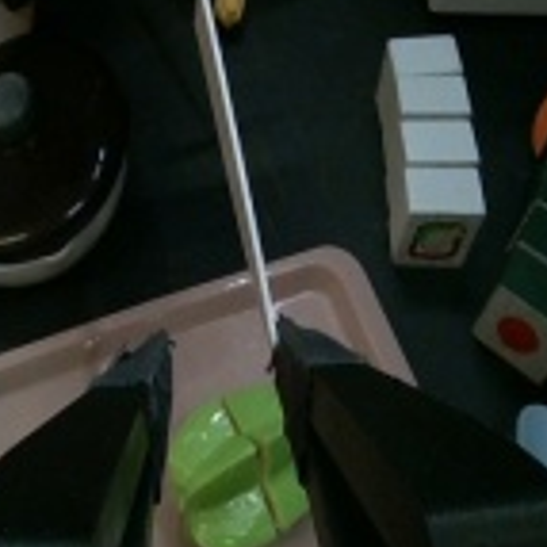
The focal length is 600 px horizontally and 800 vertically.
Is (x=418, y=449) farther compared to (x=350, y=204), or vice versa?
(x=350, y=204)

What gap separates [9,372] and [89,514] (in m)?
0.236

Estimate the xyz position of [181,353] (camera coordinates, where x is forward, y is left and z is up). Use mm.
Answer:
(302, 47, -31)

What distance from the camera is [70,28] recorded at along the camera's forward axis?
0.392 m

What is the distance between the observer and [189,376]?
298 mm

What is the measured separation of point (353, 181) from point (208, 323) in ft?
0.355

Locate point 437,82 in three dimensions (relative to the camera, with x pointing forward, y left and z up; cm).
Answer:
(33.8, -8.7, 7.7)

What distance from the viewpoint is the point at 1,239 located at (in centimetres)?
28.0

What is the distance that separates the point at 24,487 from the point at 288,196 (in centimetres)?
27.8

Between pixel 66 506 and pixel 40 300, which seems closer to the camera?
pixel 66 506

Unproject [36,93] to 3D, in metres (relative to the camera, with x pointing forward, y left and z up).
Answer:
(0.293, 0.121, 0.069)

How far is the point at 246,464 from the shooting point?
9.53 inches

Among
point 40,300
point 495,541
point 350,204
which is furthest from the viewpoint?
point 350,204

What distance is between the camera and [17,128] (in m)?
0.284

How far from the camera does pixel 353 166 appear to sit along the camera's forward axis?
360mm

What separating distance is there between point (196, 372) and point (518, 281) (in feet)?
0.506

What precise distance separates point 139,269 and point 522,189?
0.717 ft

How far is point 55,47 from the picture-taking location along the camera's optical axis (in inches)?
12.65

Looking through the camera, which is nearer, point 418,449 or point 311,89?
point 418,449

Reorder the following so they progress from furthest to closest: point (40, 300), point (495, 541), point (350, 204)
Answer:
point (350, 204)
point (40, 300)
point (495, 541)

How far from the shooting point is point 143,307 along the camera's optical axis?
0.995ft

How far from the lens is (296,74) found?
15.24 inches

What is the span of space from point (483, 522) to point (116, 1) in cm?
39.2
